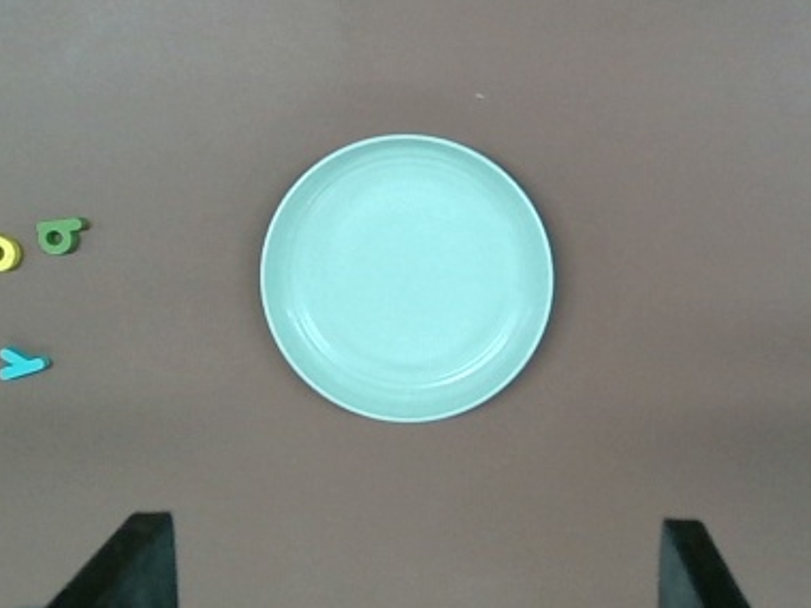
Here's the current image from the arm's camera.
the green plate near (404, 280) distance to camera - 58.1cm
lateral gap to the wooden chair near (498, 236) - not in view
